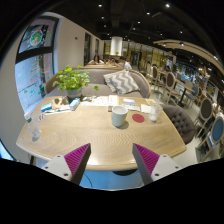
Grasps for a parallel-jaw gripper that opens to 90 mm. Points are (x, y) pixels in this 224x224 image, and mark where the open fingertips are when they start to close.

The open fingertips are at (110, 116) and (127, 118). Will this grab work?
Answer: Yes

